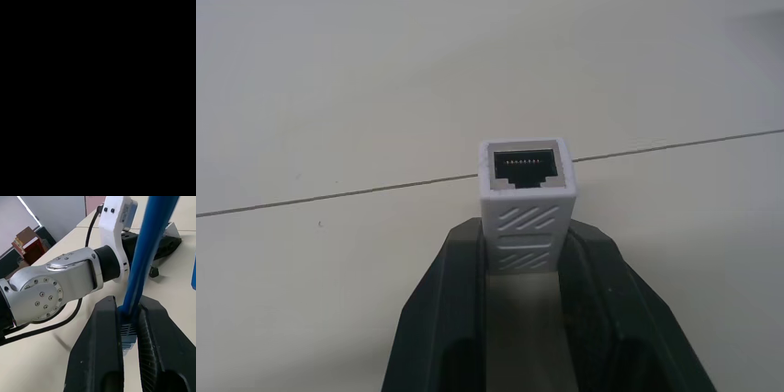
Any idea how far the surface at <147, 261> is from the surface at <24, 275>? Roughly is fine. Don't use digits. -> Twenty-one centimetres
Does the surface at <156, 332> lie farther from the camera than the surface at <54, 336>? -> No
What's the as-the-crow-flies distance from the surface at <156, 332> to the surface at <40, 292>? Roughly is fine. Don't use digits. -> Twenty centimetres
How far into the scene is the surface at <116, 239>, counting from the camera? Roughly is fine. Don't use digits. -> Twenty-seven centimetres
Looking at this photo, what's the depth of the surface at <24, 275>? Roughly is fine. Don't use digits. -> Twenty-five centimetres
What distance is there between the surface at <54, 336> and the surface at <116, 239>? Roughly is fine. Don't use digits. -> Eighteen centimetres
